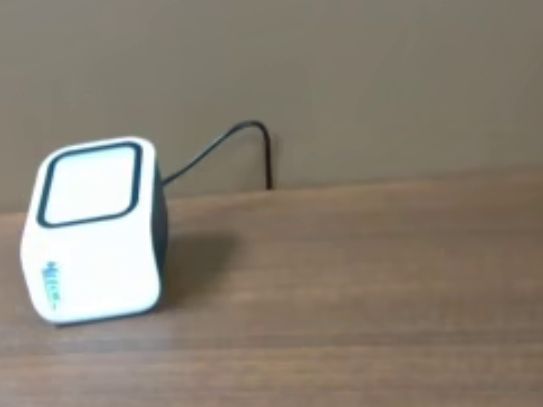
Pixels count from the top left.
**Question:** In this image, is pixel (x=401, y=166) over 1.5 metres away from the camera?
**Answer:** no

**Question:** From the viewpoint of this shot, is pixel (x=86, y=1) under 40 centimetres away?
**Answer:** no

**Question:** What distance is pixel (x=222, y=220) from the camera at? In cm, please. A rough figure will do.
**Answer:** Somewhere near 61 centimetres.

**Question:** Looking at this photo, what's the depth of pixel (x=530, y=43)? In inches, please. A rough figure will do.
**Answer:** Estimated at 22 inches.

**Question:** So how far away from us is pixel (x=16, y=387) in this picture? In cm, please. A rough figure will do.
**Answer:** Looks like 44 centimetres.

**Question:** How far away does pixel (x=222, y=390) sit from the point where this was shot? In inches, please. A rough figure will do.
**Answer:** 16 inches from the camera.

